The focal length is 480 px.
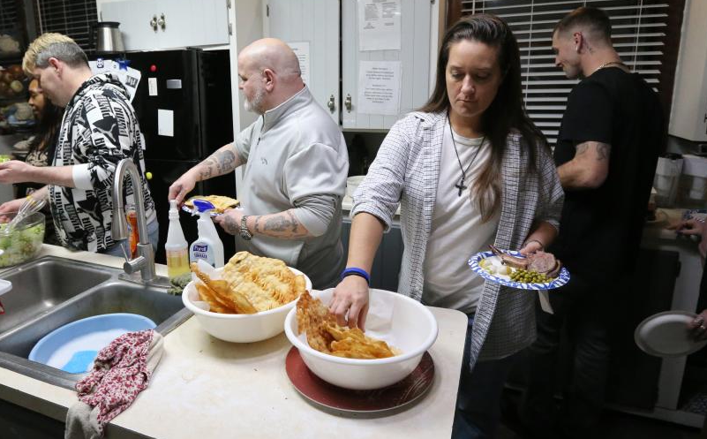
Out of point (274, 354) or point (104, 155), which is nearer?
point (274, 354)

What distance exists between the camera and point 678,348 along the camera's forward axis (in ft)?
5.16

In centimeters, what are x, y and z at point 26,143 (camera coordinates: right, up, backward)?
(-257, 60, -375)

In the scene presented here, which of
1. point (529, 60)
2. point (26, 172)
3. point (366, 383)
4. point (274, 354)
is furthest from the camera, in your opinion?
point (529, 60)

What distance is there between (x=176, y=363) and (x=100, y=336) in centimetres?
46

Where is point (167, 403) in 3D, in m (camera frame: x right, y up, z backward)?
(-0.35, -0.35, -0.92)

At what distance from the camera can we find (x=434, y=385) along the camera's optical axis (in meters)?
0.97

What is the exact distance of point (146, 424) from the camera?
2.83 feet

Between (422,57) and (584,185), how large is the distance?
124 cm

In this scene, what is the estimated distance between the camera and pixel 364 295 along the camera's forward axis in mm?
1023

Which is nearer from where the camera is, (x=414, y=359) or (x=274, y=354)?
(x=414, y=359)

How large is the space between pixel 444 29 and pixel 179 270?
6.71 ft

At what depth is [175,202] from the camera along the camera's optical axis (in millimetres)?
1435

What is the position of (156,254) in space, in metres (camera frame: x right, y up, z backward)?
(-1.13, -0.20, -2.76)

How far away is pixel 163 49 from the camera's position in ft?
9.51

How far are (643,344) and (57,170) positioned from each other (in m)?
1.99

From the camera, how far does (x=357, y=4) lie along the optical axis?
2.64m

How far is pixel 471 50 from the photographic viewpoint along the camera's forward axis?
1.15 meters

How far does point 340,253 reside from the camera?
5.85 ft

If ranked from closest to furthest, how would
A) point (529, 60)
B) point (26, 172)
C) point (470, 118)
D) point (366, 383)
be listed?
point (366, 383) → point (470, 118) → point (26, 172) → point (529, 60)

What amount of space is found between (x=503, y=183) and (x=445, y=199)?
0.15 metres

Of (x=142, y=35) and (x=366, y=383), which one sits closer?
(x=366, y=383)

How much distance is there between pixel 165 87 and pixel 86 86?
101 centimetres
